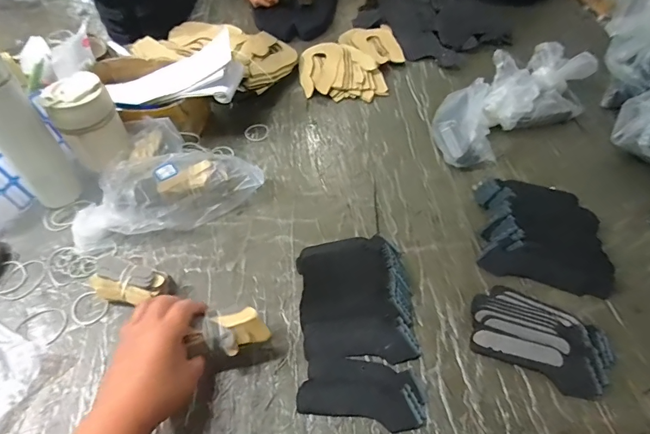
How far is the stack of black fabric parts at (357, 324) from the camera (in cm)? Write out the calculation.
Edge pixels: (377, 235), (389, 432)
True span ≈ 22.4 cm
Span in the image = √((389 − 377)² + (432 − 235)²) = 197 px
Focal length ≈ 400 px
Distance from the camera = focal length × true span / span in the image = 400 × 22.4 / 197 = 45.5 cm
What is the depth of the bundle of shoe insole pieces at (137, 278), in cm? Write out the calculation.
Edge pixels: (95, 268), (174, 293)
True span ≈ 10.3 cm
Span in the image = √((174 − 95)² + (293 − 268)²) = 83 px
Distance from the camera = focal length × true span / span in the image = 400 × 10.3 / 83 = 49.6 cm
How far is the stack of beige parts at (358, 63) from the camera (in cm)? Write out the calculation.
Edge pixels: (299, 60), (405, 60)
True span ≈ 21.2 cm
Span in the image = 405 − 299 = 106 px
Distance from the camera = focal length × true span / span in the image = 400 × 21.2 / 106 = 80.0 cm
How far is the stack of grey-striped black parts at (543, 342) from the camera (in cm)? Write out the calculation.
Edge pixels: (470, 307), (606, 372)
True span ≈ 16.4 cm
Span in the image = √((606 − 470)² + (372 − 307)²) = 151 px
Distance from the camera = focal length × true span / span in the image = 400 × 16.4 / 151 = 43.4 cm
